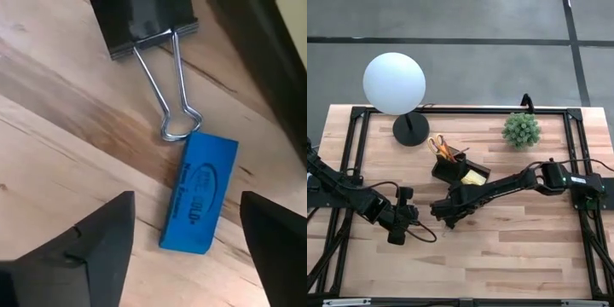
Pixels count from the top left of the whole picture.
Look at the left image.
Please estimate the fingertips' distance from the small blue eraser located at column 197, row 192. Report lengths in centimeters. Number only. 0.7
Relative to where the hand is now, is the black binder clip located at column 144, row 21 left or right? left
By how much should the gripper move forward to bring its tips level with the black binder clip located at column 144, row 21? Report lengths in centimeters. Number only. 0.6
